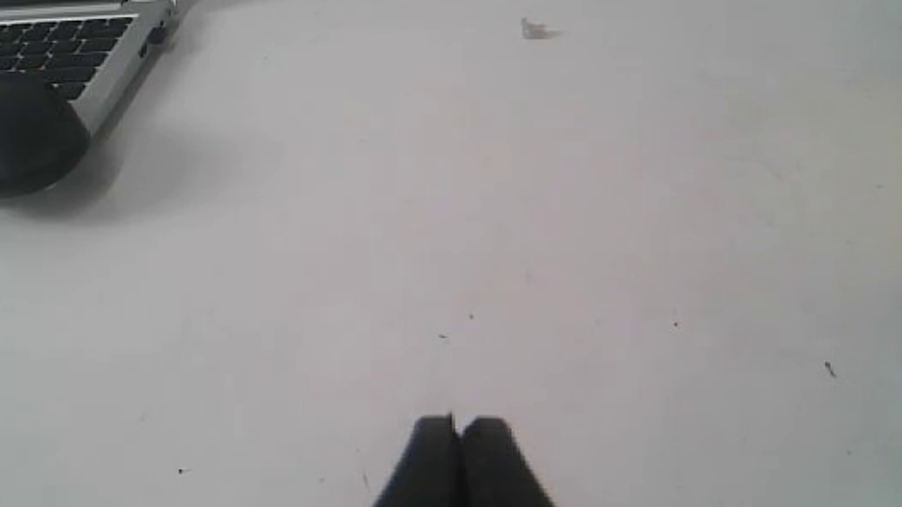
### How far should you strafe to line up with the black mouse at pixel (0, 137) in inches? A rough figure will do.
Left 8 inches

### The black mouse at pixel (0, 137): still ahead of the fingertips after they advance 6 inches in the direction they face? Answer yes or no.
Yes

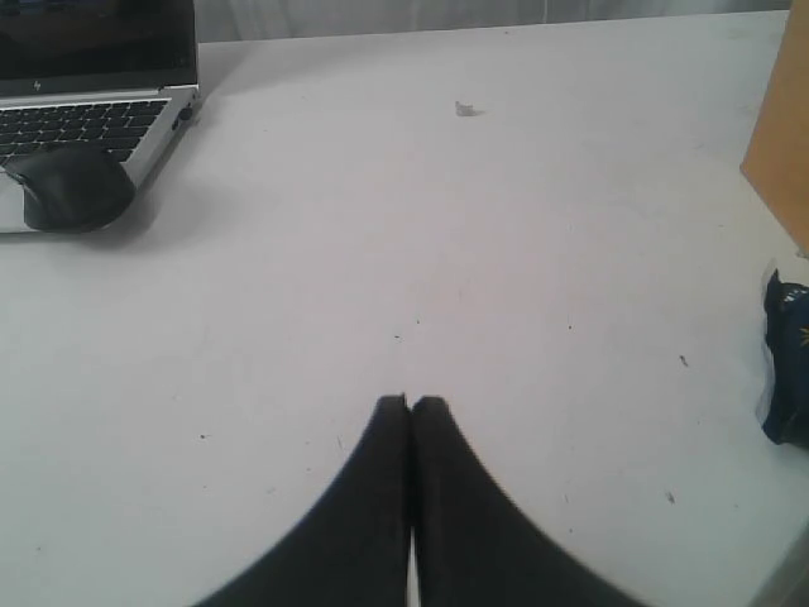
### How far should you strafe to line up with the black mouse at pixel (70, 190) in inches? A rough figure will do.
Left 8 inches

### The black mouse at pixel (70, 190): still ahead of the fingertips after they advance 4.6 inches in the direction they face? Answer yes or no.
Yes

